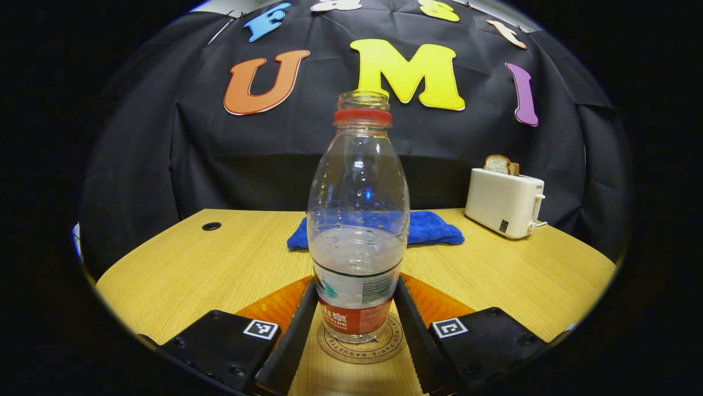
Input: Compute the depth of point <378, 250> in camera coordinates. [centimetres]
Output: 8.6 cm
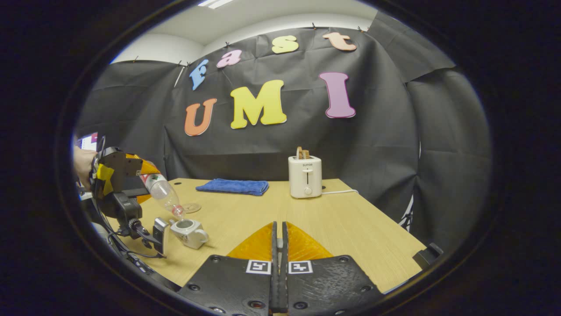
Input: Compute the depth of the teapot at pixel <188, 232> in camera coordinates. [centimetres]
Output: 18.7 cm
